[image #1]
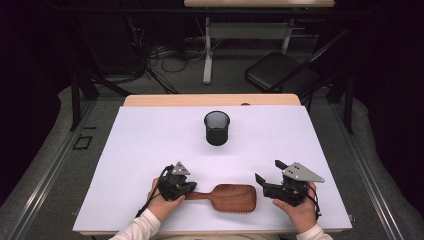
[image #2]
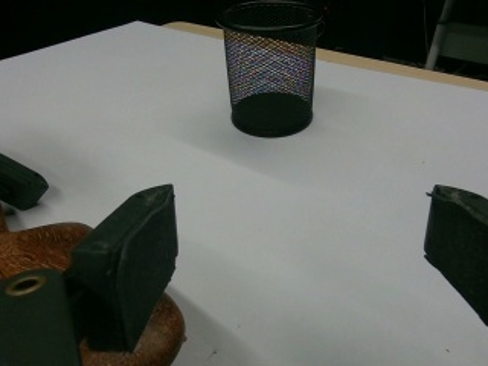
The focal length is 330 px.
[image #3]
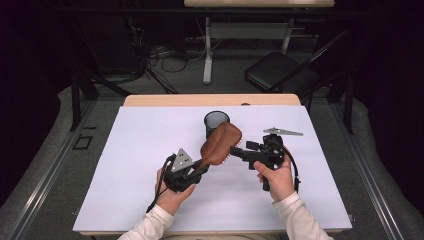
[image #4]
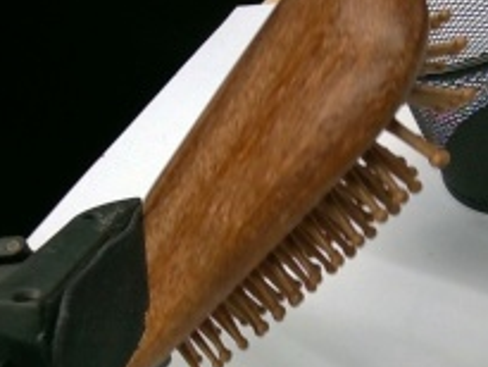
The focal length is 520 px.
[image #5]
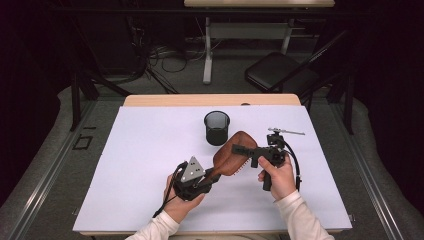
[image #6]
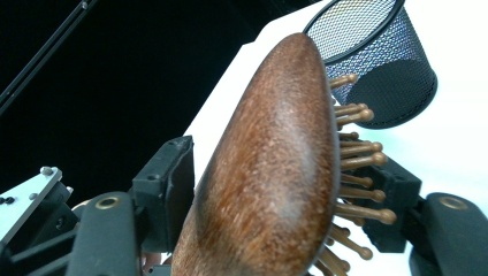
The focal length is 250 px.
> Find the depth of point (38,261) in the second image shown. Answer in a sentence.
The distance between the lens and point (38,261) in the second image shown is 6.5 inches.
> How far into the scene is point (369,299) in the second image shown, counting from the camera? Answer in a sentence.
Seen from the camera, point (369,299) in the second image shown lies at a depth of 7.1 inches.
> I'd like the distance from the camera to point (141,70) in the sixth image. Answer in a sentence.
The range from the camera to point (141,70) in the sixth image is 47.1 inches.
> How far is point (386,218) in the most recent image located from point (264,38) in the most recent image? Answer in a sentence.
Point (386,218) in the most recent image and point (264,38) in the most recent image are 21.5 inches apart.
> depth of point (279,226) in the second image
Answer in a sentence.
Measured from the camera, point (279,226) in the second image is 9.0 inches away.
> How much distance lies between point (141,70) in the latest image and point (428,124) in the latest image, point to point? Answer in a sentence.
A straight line from point (141,70) in the latest image to point (428,124) in the latest image would be 48.1 inches long.
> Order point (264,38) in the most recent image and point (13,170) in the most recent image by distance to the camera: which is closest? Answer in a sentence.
Out of point (264,38) in the most recent image and point (13,170) in the most recent image, closest to the camera is point (264,38) in the most recent image.
